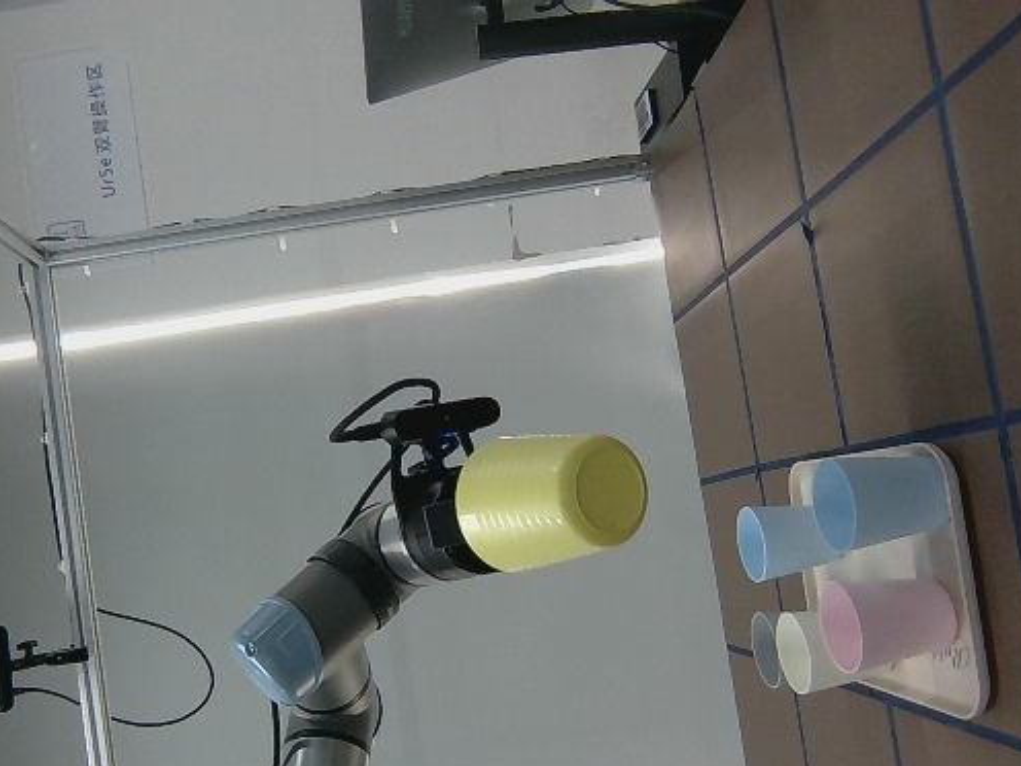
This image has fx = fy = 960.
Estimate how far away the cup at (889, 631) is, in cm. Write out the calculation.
Real span ≈ 6.4 cm
Endpoints: (888, 582), (890, 662)
Apparent span = √((890 - 888)² + (662 - 582)²) = 80 px
Depth = focal length × real span / apparent span = 960 × 6.4 / 80 = 76.8 cm
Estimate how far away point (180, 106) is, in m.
2.770
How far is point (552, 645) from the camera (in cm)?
259.2
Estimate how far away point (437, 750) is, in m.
2.601
